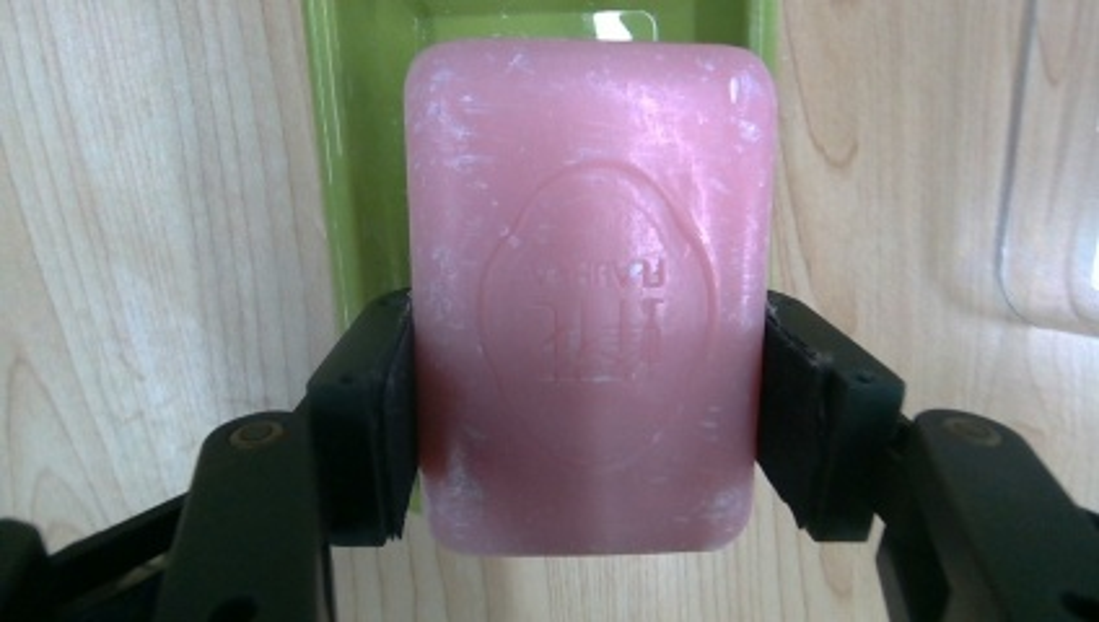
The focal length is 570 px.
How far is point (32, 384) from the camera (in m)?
0.144
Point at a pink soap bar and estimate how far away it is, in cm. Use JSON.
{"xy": [592, 146], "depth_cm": 6.4}
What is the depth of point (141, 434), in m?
0.148
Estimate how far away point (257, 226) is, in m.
0.142
